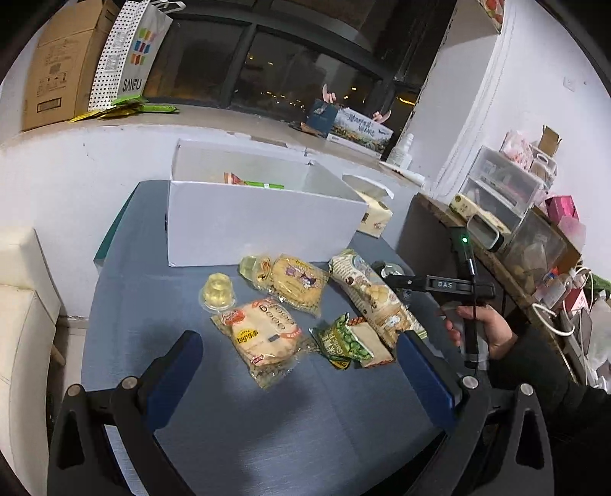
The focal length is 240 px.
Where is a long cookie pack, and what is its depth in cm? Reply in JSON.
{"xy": [376, 296], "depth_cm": 29.6}
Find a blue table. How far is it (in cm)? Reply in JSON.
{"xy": [267, 438], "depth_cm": 16.2}
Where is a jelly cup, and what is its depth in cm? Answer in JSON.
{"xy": [217, 296], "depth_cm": 24.6}
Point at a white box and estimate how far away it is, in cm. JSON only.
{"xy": [263, 224], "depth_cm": 28.6}
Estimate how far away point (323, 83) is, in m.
0.843
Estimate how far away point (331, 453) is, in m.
0.164
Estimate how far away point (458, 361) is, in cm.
31.1
